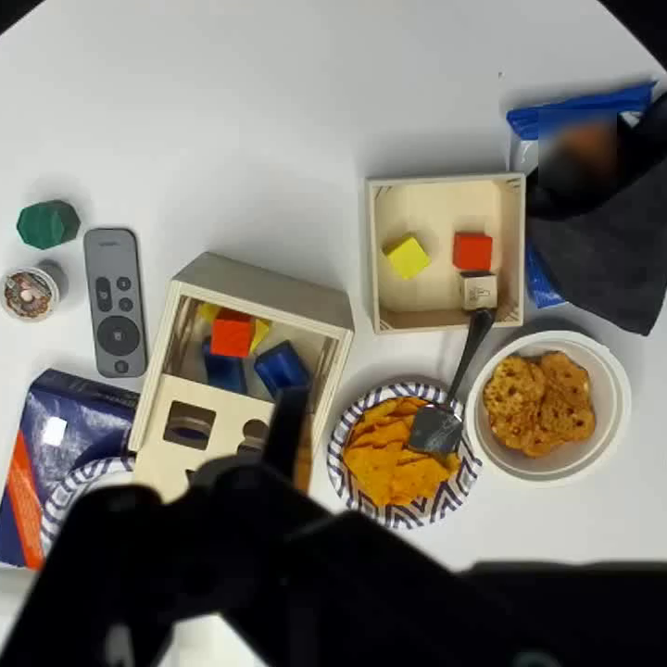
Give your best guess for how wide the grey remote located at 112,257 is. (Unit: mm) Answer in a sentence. The physical width of the grey remote located at 112,257 comes out to 47 mm.
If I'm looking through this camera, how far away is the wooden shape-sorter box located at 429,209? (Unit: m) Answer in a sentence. The depth of the wooden shape-sorter box located at 429,209 is 0.623 m.
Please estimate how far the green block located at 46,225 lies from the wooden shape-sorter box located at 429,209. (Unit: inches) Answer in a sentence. The distance from the green block located at 46,225 to the wooden shape-sorter box located at 429,209 is 13.0 in.
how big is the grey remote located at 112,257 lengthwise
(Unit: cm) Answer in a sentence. The actual length of the grey remote located at 112,257 is close to 14.0 cm.
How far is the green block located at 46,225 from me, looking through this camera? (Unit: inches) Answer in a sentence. Seen from the camera, the green block located at 46,225 lies at a depth of 22.5 in.
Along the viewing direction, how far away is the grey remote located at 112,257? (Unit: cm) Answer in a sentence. The range from the camera to the grey remote located at 112,257 is 61.9 cm.
